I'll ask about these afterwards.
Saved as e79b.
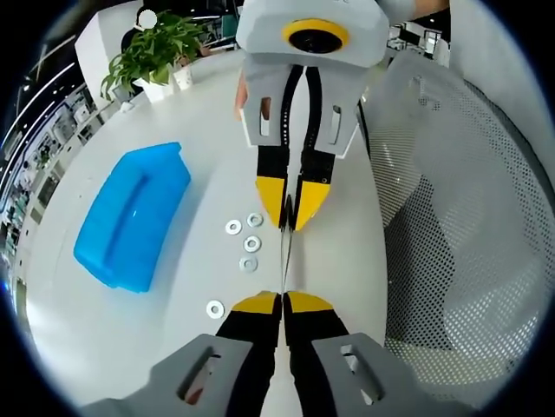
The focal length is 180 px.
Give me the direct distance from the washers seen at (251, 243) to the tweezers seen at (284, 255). ~3.1 centimetres
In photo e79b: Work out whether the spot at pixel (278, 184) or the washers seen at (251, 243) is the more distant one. I think the washers seen at (251, 243).
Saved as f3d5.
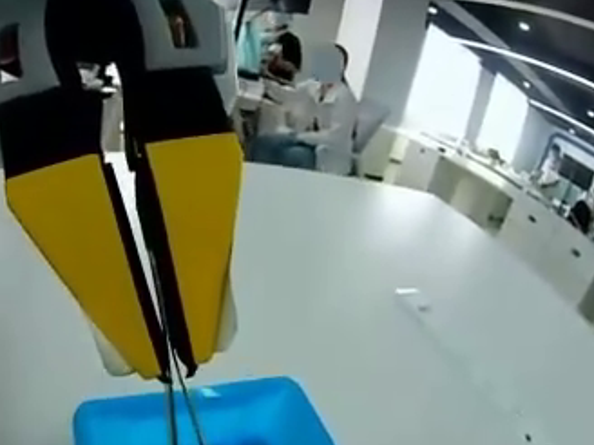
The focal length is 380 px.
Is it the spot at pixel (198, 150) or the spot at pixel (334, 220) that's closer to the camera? The spot at pixel (198, 150) is nearer.
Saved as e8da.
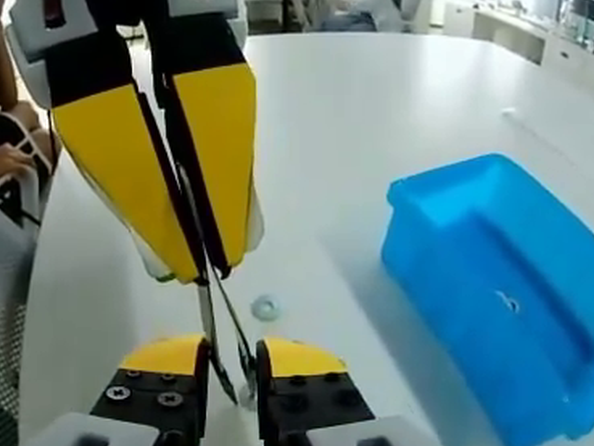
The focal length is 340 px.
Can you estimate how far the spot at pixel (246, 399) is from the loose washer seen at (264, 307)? Somewhere around 5.4 centimetres.
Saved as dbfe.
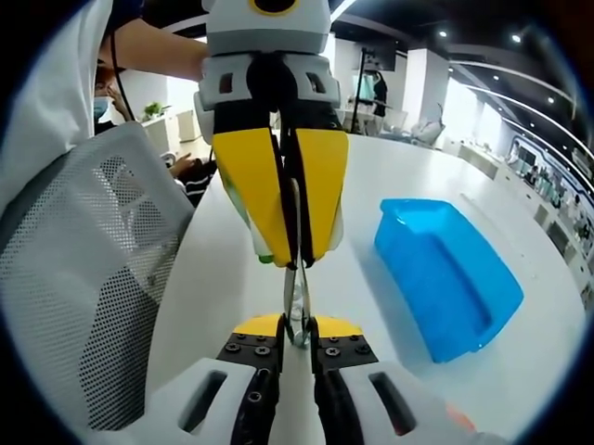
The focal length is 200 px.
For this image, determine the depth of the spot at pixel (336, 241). Its depth is about 6.5 centimetres.
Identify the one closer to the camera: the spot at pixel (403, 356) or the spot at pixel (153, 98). The spot at pixel (403, 356), it seems.
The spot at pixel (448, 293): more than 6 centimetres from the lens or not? Yep.
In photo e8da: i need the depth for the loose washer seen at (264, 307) Depth: 18.1 centimetres.
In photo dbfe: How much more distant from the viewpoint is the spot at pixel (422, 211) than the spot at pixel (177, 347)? Roughly 9.5 centimetres.
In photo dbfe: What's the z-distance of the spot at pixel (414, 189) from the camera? Approximately 34.0 centimetres.
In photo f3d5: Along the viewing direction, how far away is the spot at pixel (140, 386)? Close to 21.9 centimetres.
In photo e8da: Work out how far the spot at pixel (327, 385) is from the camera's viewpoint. It's 8.2 centimetres away.
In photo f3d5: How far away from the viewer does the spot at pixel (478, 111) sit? The depth is 505.9 centimetres.
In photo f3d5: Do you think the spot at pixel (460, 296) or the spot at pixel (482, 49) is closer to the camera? Looks like the spot at pixel (460, 296).
